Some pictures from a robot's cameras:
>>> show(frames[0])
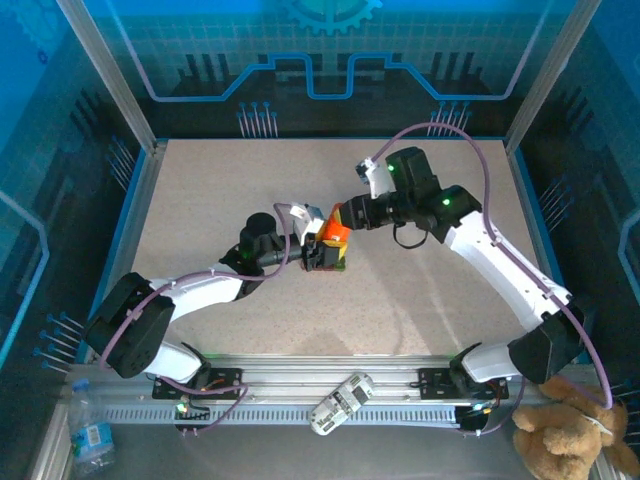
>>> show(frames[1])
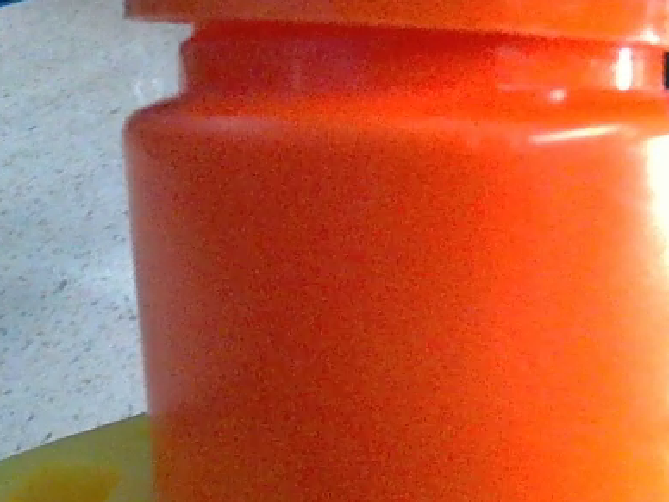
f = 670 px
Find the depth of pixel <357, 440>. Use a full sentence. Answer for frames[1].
The distance from the camera to pixel <357, 440> is 1.9 inches.
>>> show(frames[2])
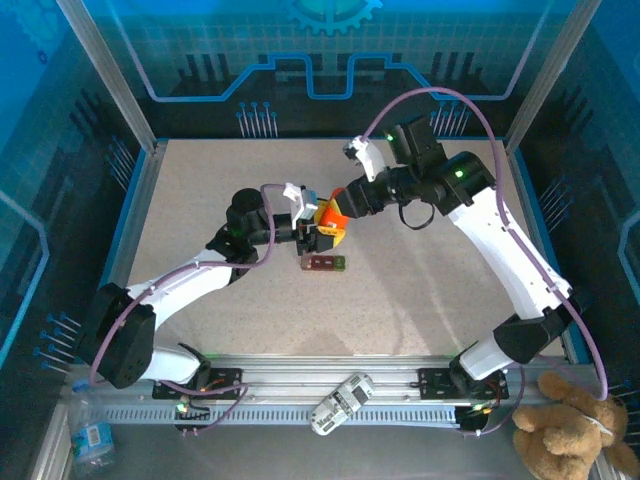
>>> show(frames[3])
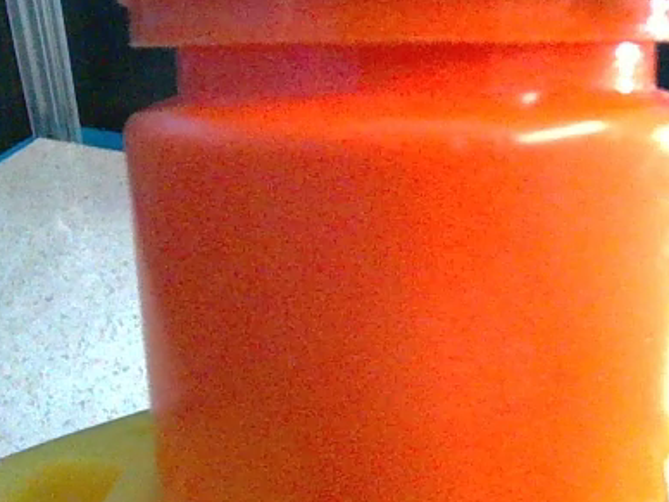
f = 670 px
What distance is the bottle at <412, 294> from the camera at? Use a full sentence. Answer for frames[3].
The distance between the lens and the bottle at <412, 294> is 1.7 inches.
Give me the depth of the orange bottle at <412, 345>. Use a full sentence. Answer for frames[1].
The range from the camera to the orange bottle at <412, 345> is 1.8 inches.
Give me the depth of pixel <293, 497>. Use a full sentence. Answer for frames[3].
Looking through the camera, pixel <293, 497> is about 2.0 inches away.
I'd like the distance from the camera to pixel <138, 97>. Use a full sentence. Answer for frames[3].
Relative to the camera, pixel <138, 97> sits at a depth of 30.9 inches.
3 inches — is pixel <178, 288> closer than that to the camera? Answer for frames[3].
yes
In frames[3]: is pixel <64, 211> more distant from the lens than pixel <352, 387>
yes
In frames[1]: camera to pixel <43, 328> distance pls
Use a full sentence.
The z-distance from the camera to pixel <43, 328> is 14.0 inches.
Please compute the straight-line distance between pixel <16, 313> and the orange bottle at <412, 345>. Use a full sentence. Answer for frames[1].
The estimated distance from the orange bottle at <412, 345> to pixel <16, 313> is 13.9 inches.
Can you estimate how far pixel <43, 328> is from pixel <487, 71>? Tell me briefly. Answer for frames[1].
Straight-line distance, pixel <487, 71> to pixel <43, 328>: 13.8 inches.
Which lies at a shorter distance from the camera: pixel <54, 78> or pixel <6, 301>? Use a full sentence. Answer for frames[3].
From the camera's viewpoint, the closer of pixel <54, 78> and pixel <6, 301> is pixel <6, 301>.
